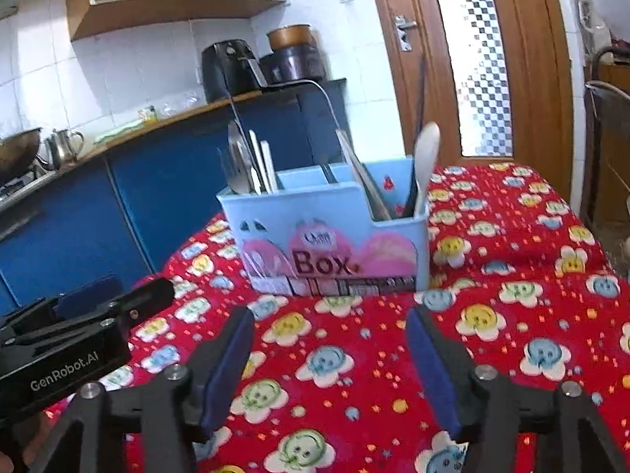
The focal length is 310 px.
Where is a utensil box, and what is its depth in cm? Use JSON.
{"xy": [306, 239], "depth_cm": 27.3}
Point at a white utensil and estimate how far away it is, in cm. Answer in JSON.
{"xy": [425, 151], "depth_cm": 24.9}
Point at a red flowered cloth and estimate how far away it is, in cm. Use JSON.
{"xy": [332, 445], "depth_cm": 15.7}
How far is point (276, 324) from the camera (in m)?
0.27
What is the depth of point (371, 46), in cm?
135.7
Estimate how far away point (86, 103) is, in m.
0.89
